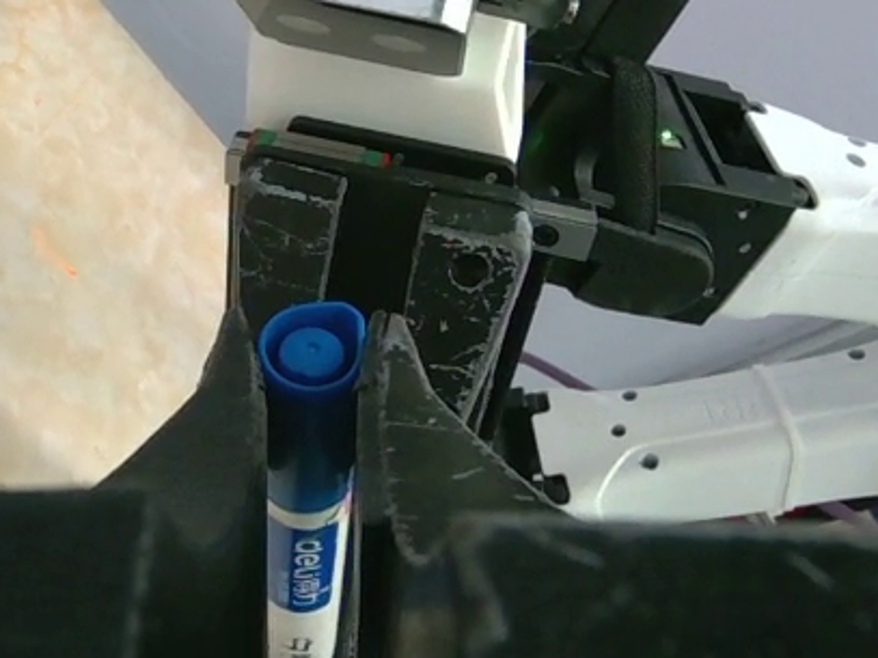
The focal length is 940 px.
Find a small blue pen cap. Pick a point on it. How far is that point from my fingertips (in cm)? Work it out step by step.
Where the fingertips would meet: pixel (324, 333), depth ≈ 14.9 cm
Small blue pen cap: pixel (311, 341), depth ≈ 12.9 cm
Ahead = object depth - fingertip depth = 12.9 - 14.9 = -2.0 cm
Right of the fingertips ≈ -0.2 cm
Down from the fingertips ≈ -0.1 cm
Distance = √(ahead² + right² + down²) = √((-2.0)² + (-0.2)² + (-0.1)²) = 2.0 cm
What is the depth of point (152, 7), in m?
0.681
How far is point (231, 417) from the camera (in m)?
0.102
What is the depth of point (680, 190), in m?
0.269
